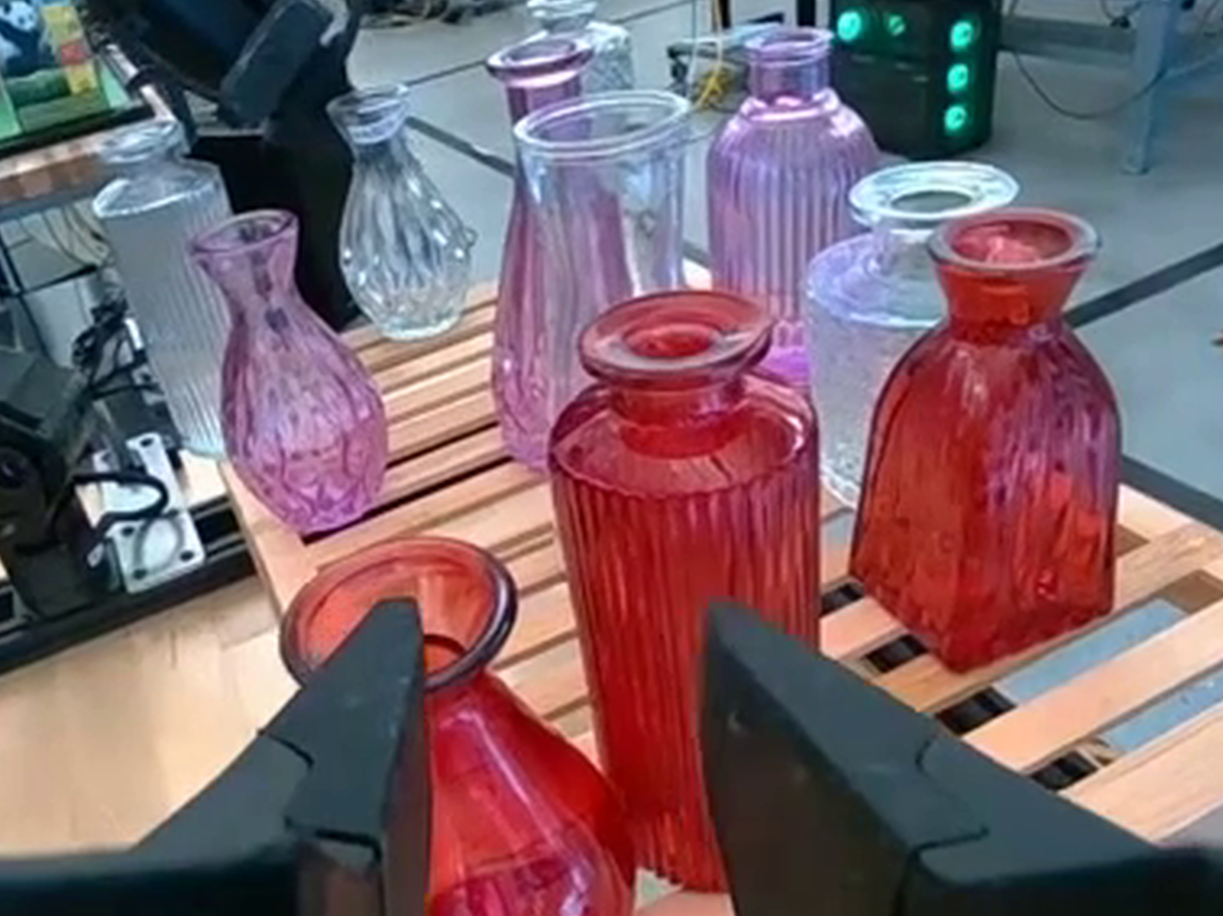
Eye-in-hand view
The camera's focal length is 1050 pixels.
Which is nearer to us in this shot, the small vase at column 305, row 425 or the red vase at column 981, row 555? The red vase is the nearer one.
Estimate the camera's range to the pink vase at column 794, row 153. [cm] The pink vase at column 794, row 153 sits about 37.0 centimetres away.
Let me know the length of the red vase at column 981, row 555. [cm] around 11.9 centimetres
